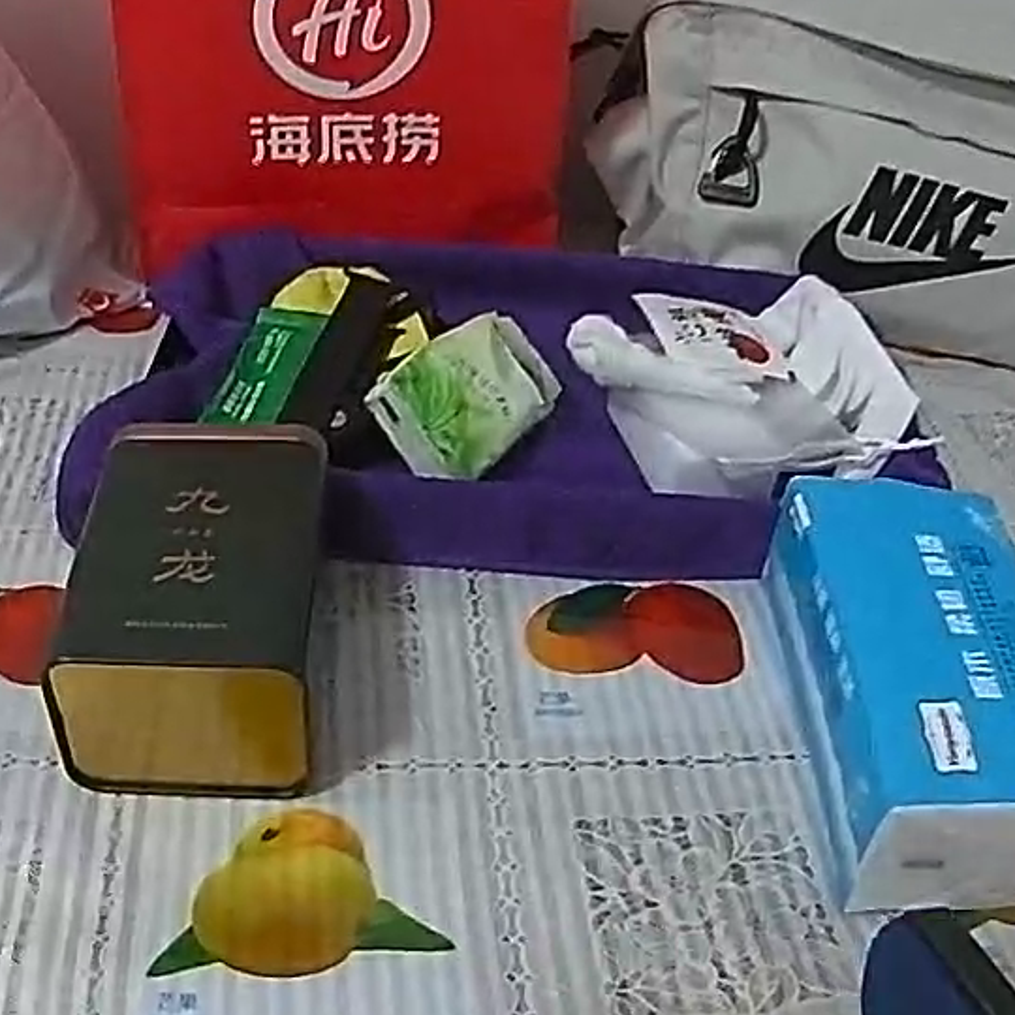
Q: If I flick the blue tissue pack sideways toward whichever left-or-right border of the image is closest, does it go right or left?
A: Right.
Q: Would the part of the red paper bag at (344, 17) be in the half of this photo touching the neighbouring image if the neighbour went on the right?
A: No.
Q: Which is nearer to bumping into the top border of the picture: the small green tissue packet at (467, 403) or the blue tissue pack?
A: The small green tissue packet.
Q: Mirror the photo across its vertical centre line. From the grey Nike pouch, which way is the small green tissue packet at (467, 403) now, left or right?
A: Right.
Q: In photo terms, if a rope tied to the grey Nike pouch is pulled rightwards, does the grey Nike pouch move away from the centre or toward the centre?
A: Away from the centre.
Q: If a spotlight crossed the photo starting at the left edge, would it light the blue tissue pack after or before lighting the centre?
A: After.
